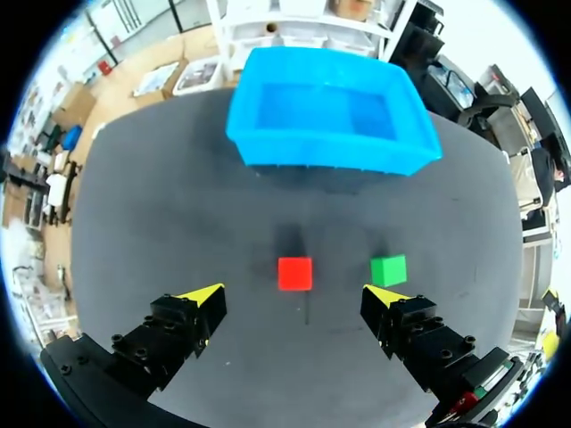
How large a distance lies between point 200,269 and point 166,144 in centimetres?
18.7

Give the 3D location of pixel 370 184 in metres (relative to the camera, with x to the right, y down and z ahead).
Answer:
(0.096, -0.043, 0.218)

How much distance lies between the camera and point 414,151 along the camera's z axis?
0.15m

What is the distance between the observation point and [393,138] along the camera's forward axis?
23.1 centimetres

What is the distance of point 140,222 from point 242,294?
6.57 inches

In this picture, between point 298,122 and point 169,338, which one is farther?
point 298,122

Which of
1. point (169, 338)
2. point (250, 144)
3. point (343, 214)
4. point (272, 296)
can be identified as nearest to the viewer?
point (169, 338)

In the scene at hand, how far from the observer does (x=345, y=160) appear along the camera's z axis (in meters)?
0.20

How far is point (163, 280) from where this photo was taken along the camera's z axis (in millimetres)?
180

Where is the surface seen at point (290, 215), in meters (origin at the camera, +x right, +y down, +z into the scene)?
(-0.003, -0.003, 0.205)

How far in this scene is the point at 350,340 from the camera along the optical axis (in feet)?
0.60

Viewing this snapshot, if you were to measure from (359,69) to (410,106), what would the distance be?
0.09m

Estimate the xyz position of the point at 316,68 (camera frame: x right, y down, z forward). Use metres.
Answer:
(0.033, -0.219, 0.209)

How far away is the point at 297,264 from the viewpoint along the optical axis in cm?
16.8

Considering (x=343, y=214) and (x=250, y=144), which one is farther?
(x=343, y=214)

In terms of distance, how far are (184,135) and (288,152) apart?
16.5 cm

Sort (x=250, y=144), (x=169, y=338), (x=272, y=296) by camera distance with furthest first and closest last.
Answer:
(x=272, y=296) → (x=250, y=144) → (x=169, y=338)

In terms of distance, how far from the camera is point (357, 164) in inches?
8.13

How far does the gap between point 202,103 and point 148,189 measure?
156mm

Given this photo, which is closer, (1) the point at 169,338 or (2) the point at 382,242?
(1) the point at 169,338

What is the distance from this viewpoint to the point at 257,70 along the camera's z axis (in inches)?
7.57

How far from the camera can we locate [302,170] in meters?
0.22

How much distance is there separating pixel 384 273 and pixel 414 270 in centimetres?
7.0
